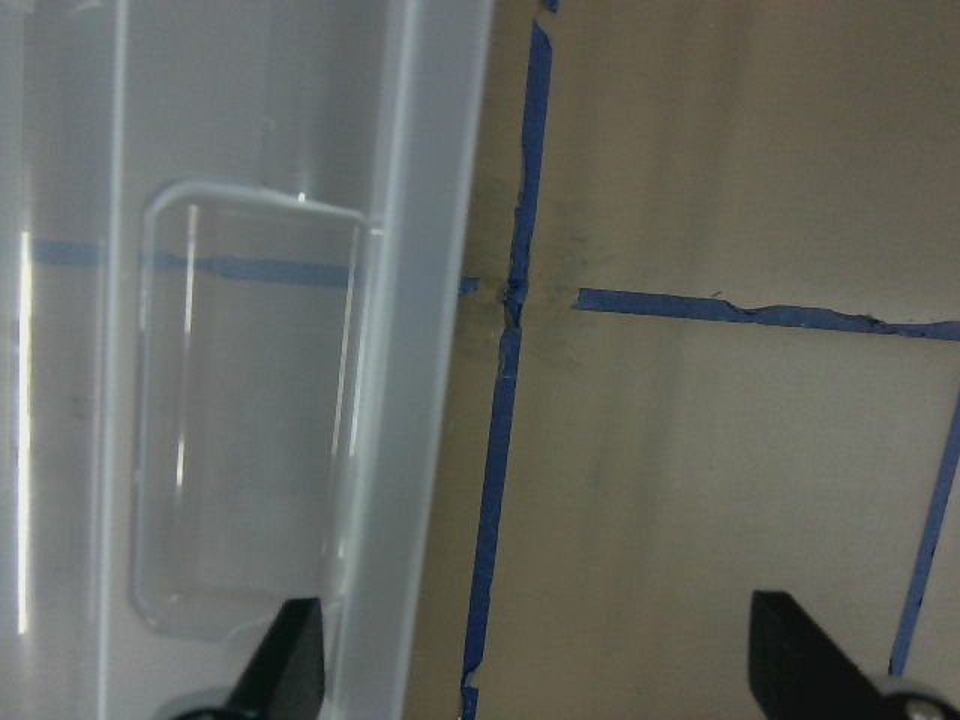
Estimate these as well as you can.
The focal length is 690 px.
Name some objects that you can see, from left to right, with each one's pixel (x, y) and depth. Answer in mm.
1. blue tape strip: [47, 252], 288 mm
2. clear plastic container: [231, 230], 296 mm
3. blue tape strip: [290, 273], 303 mm
4. blue tape strip: [468, 284], 313 mm
5. blue tape strip: [540, 57], 296 mm
6. blue tape strip: [590, 299], 322 mm

